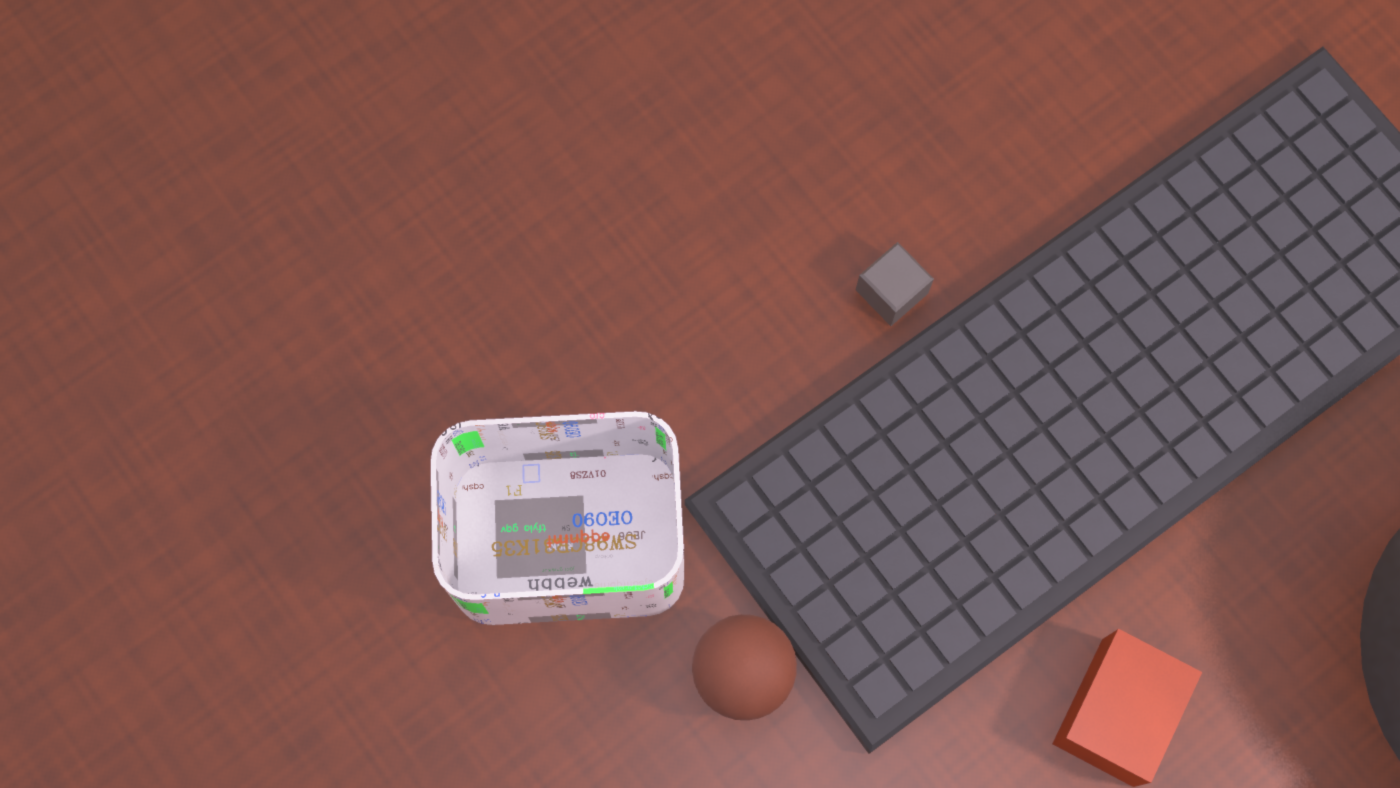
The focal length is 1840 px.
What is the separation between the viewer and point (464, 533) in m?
0.781

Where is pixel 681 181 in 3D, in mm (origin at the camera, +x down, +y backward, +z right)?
(-96, -828, -8)

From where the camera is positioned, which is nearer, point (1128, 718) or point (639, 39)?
point (1128, 718)

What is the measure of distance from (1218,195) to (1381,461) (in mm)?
135

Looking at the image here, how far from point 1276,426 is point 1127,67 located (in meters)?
0.181

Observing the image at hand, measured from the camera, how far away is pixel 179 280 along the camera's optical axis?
0.814 m

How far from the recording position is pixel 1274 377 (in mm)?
790

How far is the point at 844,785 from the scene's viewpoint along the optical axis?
75.7cm

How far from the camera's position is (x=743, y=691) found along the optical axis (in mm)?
728

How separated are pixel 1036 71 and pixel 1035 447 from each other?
183 mm

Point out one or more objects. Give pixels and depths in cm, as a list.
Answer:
- cube (894, 284): 79.1 cm
- bin (558, 517): 78.3 cm

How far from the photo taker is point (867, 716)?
0.751 meters

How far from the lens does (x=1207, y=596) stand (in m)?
0.778

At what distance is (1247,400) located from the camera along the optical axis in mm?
784

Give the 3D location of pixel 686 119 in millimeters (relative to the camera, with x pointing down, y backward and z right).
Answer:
(-125, -836, -6)

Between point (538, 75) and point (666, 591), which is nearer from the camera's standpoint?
point (666, 591)

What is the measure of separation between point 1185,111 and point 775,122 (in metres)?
0.187

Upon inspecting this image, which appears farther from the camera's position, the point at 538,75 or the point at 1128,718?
the point at 538,75
